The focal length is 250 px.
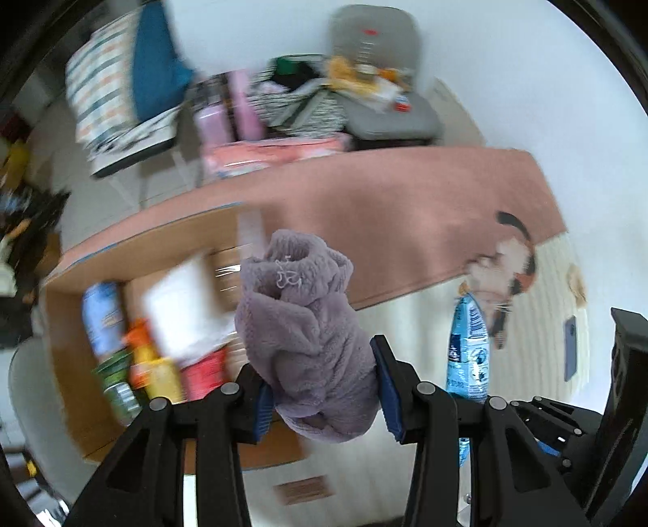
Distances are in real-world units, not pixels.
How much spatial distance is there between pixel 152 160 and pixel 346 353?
155.9 cm

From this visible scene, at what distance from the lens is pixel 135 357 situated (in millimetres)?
242

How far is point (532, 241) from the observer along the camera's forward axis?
0.40 metres

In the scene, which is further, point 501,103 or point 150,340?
point 501,103

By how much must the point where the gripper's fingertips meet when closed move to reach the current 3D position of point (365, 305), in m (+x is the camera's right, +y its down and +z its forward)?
(0.054, 0.005, 0.200)

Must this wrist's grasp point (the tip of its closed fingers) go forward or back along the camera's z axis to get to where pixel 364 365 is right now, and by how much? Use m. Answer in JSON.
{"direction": "back", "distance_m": 0.037}

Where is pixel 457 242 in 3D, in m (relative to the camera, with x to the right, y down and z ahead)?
(0.218, -0.054, 0.369)

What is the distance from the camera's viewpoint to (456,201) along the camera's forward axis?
1.261 feet

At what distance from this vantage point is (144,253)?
23.7cm

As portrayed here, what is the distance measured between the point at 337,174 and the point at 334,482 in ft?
1.54

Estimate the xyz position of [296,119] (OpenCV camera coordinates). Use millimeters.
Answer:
(-105, -549, 748)

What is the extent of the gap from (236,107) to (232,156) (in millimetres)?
179

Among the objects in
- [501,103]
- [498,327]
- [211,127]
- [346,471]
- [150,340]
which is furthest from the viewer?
[211,127]

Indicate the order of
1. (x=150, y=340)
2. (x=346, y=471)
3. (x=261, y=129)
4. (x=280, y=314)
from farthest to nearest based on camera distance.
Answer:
(x=261, y=129), (x=346, y=471), (x=150, y=340), (x=280, y=314)

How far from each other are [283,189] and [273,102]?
24.13 inches

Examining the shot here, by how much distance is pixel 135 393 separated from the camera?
227 millimetres

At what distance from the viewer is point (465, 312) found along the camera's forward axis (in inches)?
6.14

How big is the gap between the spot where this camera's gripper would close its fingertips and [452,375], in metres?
0.12

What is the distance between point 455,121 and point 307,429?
3.432ft

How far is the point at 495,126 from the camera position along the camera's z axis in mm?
567

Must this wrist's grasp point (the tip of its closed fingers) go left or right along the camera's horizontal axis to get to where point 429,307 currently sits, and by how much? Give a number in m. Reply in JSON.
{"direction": "right", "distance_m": 0.153}

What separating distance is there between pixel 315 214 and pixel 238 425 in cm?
31.2

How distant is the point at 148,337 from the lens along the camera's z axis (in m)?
0.24

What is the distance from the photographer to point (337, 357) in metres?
0.09

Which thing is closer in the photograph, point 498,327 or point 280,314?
point 280,314

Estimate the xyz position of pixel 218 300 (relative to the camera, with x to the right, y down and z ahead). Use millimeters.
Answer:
(-125, 28, 267)

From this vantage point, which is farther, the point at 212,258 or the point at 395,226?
the point at 395,226
